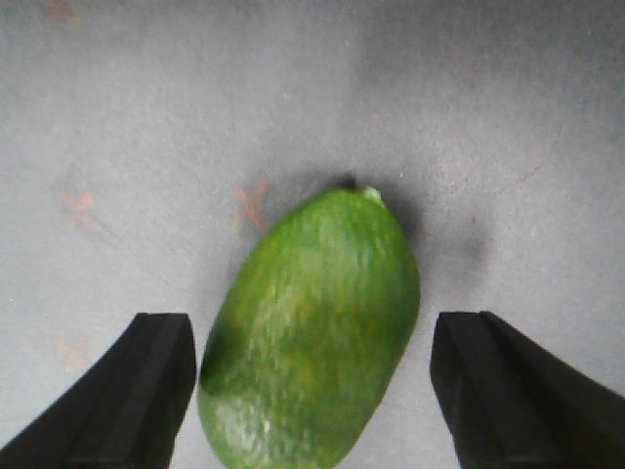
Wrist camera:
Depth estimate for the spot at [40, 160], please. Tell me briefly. The camera is 6.0 in from the spot at [40, 160].
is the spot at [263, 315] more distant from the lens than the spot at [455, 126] No.
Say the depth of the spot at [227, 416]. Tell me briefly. 4.6 in.
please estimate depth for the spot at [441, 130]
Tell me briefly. Its depth is about 5.8 in.
